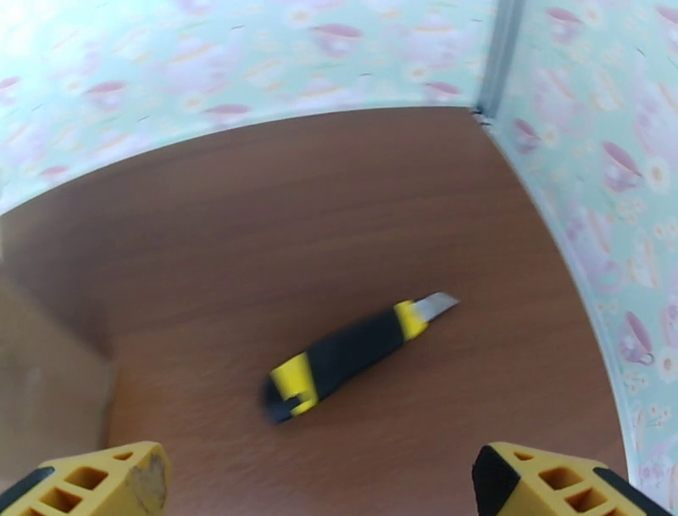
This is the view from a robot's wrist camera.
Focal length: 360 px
Tell me how far the end effector's fingertips are from the black-and-yellow utility knife. Measure in m. Digits only. Answer: 0.17
